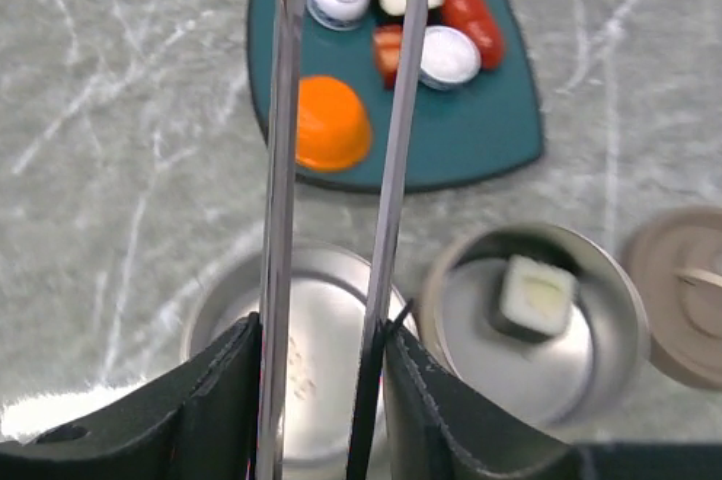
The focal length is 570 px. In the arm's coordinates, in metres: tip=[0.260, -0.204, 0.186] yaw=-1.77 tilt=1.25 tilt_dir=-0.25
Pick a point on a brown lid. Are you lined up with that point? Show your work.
Brown lid: pixel (716, 282)
Spot straight below the gripper: (290, 407)
Error right in the image ≈ 0.235 m
Error up in the image ≈ 0.070 m
Image right, in the arm's axes = (cos(yaw), sin(yaw)) = (cos(-1.77), sin(-1.77)) = (-0.198, -0.980)
Image up, in the arm's axes = (-sin(yaw), cos(yaw)) = (0.980, -0.198)
Move = error right * image right + error up * image up = 0.235 * (-0.198, -0.980) + 0.070 * (0.980, -0.198) = (0.022, -0.244) m
Target = tip + move = (0.260, -0.204) + (0.022, -0.244) = (0.282, -0.448) m
Distance to move = sqrt(0.022^2 + (-0.244)^2) = 0.245 m
Lined up (within 0.02 m)? 0.245 >= 0.02, so no
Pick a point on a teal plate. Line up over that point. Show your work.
Teal plate: pixel (478, 133)
Spot straight below the gripper: (290, 407)
Error right in the image ≈ 0.112 m
Error up in the image ≈ 0.174 m
Image right, in the arm's axes = (cos(yaw), sin(yaw)) = (cos(-1.77), sin(-1.77)) = (-0.198, -0.980)
Image up, in the arm's axes = (-sin(yaw), cos(yaw)) = (0.980, -0.198)
Move = error right * image right + error up * image up = 0.112 * (-0.198, -0.980) + 0.174 * (0.980, -0.198) = (0.148, -0.144) m
Target = tip + move = (0.260, -0.204) + (0.148, -0.144) = (0.408, -0.348) m
Distance to move = sqrt(0.148^2 + (-0.144)^2) = 0.206 m
Lined up already (within 0.02 m)? 0.206 >= 0.02, so no
